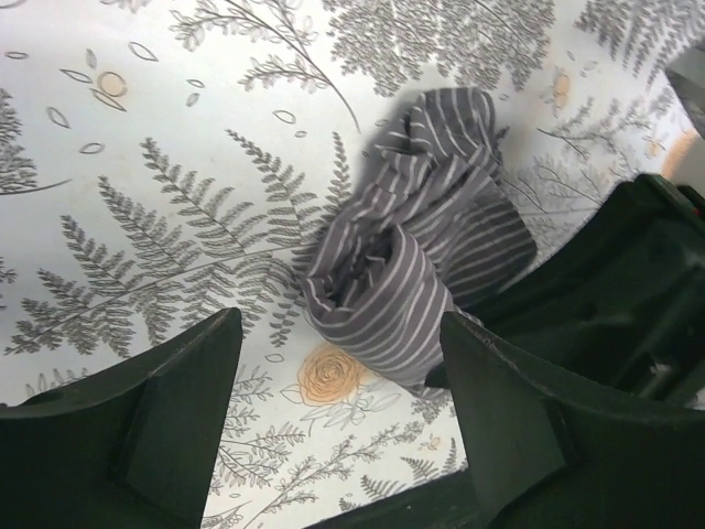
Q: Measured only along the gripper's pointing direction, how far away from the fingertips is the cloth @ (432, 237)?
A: 2.3in.
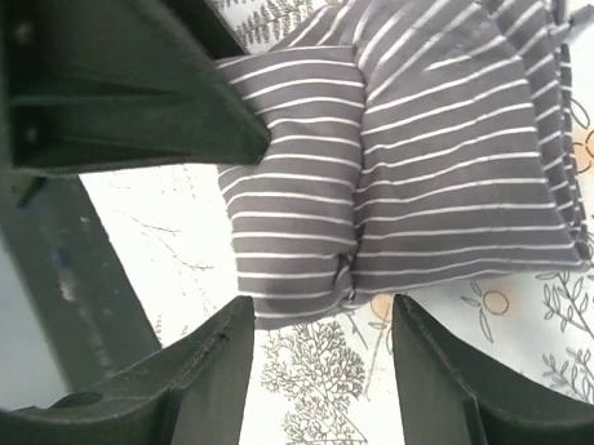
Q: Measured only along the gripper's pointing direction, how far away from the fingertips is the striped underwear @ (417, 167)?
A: 1.4in.
